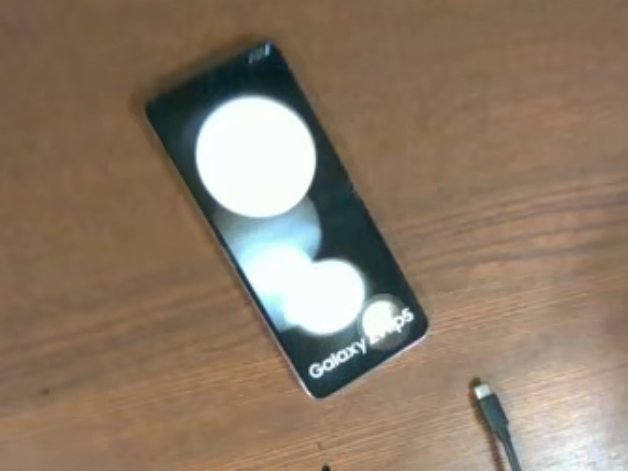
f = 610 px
Jaw opening for the phone (millimetres)?
approximately 71 mm
Guess how far the phone is from the lens. [millimetres]
approximately 292 mm
Tell me how long the phone is, end to end. [millimetres]
approximately 165 mm
